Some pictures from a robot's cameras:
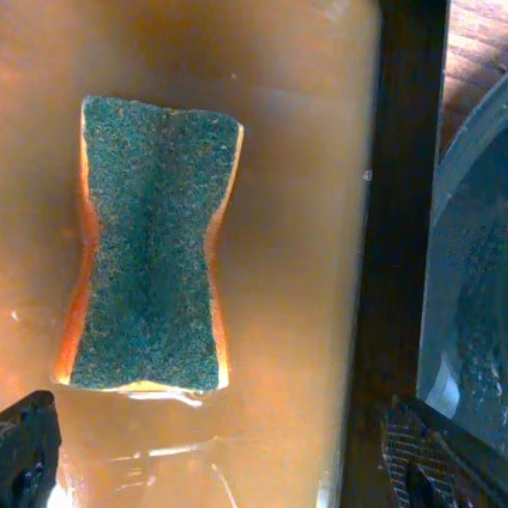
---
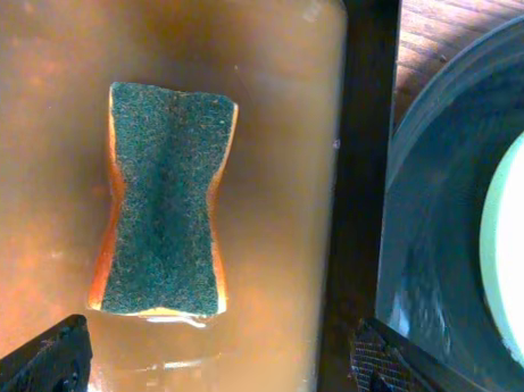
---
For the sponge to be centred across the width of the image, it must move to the right.
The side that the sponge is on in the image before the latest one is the left.
